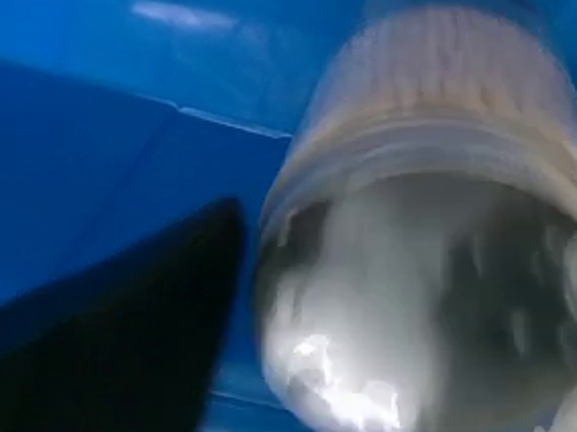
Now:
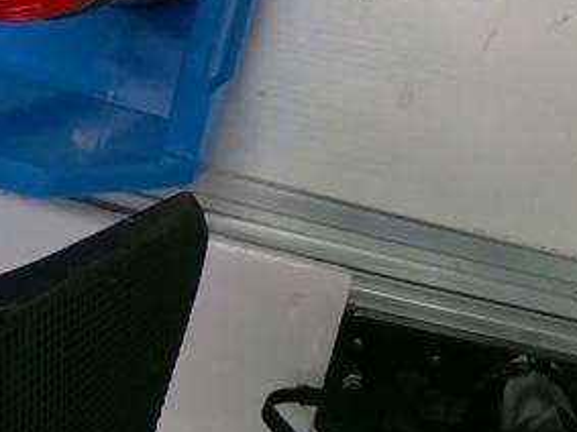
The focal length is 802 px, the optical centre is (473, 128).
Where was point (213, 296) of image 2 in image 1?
out of view
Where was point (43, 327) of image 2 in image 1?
on the gripper
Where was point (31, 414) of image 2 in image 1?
on the gripper
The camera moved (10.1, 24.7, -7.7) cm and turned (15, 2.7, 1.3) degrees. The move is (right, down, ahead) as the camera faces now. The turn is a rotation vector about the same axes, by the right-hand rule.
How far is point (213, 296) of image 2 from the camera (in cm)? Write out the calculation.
Same point in image 1: out of view, so can't triangulate
Estimated depth ≈ 38.6 cm
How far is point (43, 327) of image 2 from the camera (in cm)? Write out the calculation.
Same point in image 1: it moves with the camera, so can't triangulate
Estimated depth ≈ 9.6 cm
